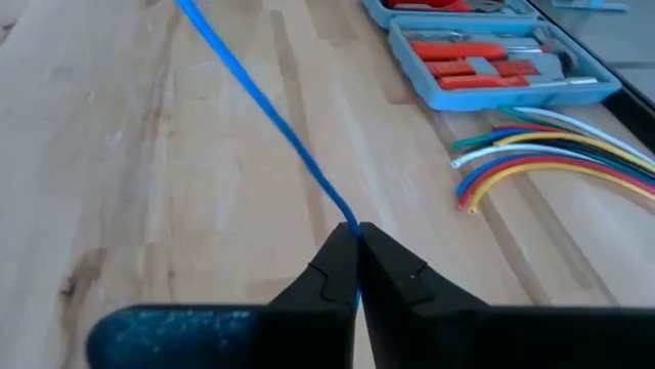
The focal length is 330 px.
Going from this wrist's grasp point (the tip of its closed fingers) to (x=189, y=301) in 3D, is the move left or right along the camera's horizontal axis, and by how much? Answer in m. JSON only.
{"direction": "left", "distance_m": 0.080}

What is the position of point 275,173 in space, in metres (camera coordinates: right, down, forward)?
(-0.034, -0.007, 0.224)

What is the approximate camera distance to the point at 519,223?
0.743 feet

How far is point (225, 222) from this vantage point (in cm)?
19.7

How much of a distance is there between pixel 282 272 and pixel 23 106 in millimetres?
219

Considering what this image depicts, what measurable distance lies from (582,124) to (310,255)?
277 millimetres

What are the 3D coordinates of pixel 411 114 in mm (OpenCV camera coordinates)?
(73, -58, 281)

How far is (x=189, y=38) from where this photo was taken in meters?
0.304

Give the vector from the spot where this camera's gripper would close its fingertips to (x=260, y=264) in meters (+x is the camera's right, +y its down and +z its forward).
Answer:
(-0.047, 0.027, 0.075)

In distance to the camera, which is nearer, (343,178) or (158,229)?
(158,229)

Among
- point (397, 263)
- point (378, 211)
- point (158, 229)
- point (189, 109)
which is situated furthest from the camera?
point (189, 109)

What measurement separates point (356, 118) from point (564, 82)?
0.674 feet

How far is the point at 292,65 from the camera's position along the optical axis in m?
0.300

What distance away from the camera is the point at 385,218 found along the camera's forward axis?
214mm

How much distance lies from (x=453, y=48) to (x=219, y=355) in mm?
343

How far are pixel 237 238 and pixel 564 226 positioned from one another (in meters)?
0.222

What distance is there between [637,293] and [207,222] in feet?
0.882

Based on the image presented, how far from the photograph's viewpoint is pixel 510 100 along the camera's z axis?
0.288 metres

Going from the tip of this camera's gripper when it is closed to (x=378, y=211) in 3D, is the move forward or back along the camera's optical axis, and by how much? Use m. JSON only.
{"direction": "forward", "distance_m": 0.108}

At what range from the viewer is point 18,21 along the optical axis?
0.938 ft

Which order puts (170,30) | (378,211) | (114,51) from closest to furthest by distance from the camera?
(378,211) → (114,51) → (170,30)

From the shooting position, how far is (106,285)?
6.58 inches

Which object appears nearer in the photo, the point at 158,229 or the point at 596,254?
the point at 158,229

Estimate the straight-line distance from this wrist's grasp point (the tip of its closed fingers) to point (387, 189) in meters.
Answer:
0.125

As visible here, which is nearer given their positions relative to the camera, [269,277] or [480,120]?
[269,277]

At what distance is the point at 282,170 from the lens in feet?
0.743

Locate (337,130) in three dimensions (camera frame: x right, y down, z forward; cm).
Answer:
(0.9, -4.1, 25.7)
